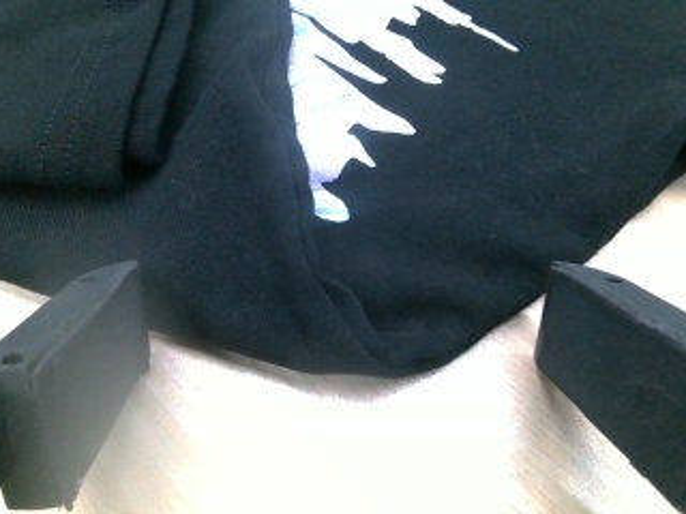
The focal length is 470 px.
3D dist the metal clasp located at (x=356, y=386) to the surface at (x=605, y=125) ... Not in frame
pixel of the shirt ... (x=361, y=330)
